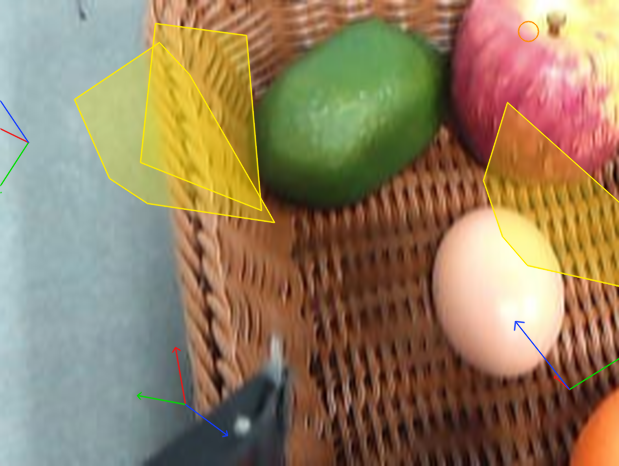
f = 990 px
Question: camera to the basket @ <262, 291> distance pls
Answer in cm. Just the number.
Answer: 33.3

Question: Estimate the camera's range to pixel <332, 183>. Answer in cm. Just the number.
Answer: 34.7

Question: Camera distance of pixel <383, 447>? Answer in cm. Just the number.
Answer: 33.5

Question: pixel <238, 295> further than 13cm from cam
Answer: Yes

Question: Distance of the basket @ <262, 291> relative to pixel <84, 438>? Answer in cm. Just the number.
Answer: 7.6

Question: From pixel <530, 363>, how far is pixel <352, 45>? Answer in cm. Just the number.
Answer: 12.5

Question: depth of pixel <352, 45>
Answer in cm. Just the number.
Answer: 34.7

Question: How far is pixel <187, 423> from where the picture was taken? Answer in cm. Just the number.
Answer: 35.1

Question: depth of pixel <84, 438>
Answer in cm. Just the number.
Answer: 35.1

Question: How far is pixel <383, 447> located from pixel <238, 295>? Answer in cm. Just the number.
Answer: 7.3

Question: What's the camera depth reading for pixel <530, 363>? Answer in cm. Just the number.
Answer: 31.4

